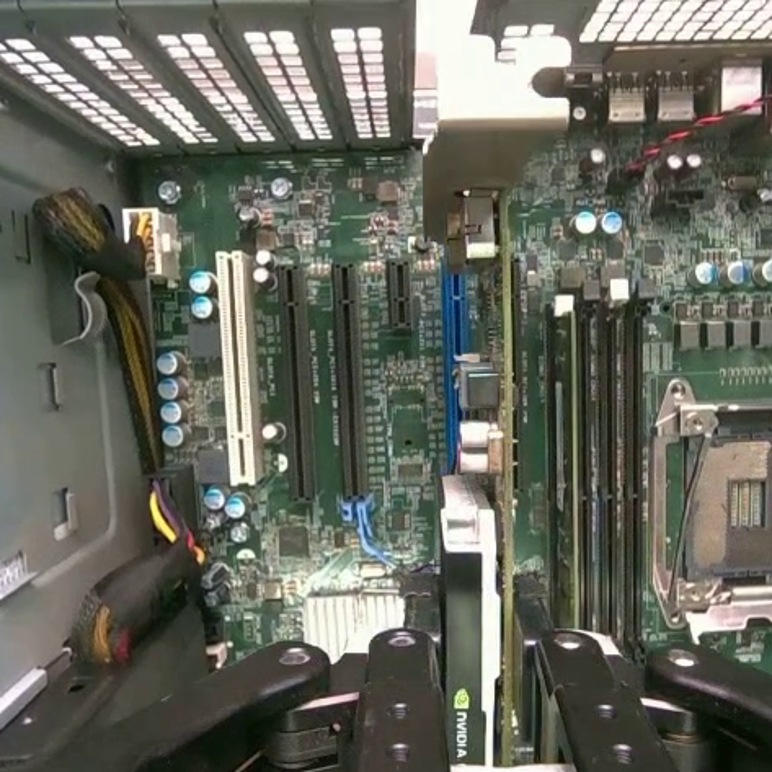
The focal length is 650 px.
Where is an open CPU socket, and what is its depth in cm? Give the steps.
Location: (746, 508)
Edge pixels: (742, 403), (748, 622)
Apparent size = √((748 − 742)² + (622 − 403)²) = 219 px
True size ≈ 8.7 cm
Distance from the camera = focal length × true size ÷ apparent size = 650 × 8.7 ÷ 219 = 25.8 cm
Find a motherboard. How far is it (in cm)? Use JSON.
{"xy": [356, 244], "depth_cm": 24.4}
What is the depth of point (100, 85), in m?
0.171
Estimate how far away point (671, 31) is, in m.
0.199
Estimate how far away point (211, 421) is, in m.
0.248
